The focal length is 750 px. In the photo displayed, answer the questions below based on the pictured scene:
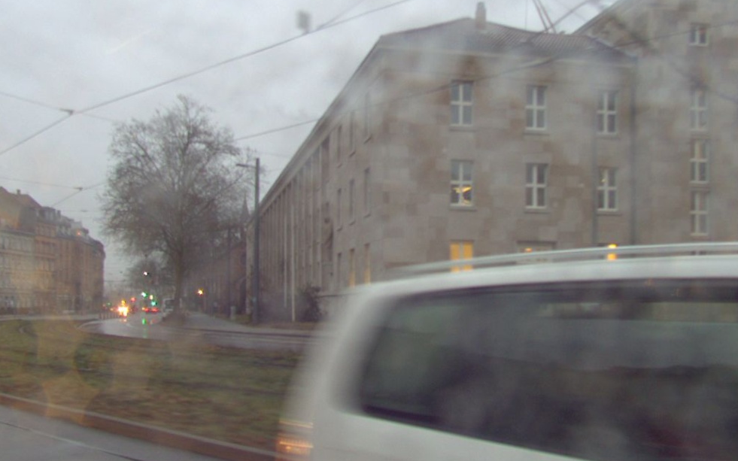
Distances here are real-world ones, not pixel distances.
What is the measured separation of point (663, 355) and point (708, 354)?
0.37 ft

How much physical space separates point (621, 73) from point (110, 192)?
6133 cm

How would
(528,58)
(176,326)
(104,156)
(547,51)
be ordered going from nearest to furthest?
(528,58) → (547,51) → (176,326) → (104,156)

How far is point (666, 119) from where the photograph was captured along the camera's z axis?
35.1 metres

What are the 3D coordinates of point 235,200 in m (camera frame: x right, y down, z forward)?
(-10.73, -2.32, 59.54)

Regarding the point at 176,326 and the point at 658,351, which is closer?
the point at 658,351

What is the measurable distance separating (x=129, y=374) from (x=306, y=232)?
130ft

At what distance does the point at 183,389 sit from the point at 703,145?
3128 cm

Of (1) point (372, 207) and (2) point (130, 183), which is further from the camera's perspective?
(2) point (130, 183)

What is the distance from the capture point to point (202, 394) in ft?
34.2

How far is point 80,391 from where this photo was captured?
1132 centimetres

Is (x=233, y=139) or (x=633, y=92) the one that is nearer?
(x=633, y=92)

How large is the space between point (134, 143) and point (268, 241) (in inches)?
814

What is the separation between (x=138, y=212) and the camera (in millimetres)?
53932

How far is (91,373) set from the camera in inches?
579

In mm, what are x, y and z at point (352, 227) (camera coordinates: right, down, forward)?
(-922, -146, 38895)

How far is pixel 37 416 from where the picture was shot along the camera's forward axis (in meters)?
9.35

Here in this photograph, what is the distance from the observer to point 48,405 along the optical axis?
975 cm

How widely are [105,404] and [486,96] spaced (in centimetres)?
887

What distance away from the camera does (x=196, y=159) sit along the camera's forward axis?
58.6 meters

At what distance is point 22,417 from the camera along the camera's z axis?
938 cm

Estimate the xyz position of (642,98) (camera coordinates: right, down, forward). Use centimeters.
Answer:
(77, -36, 220)

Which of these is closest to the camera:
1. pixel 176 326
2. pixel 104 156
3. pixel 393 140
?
pixel 393 140
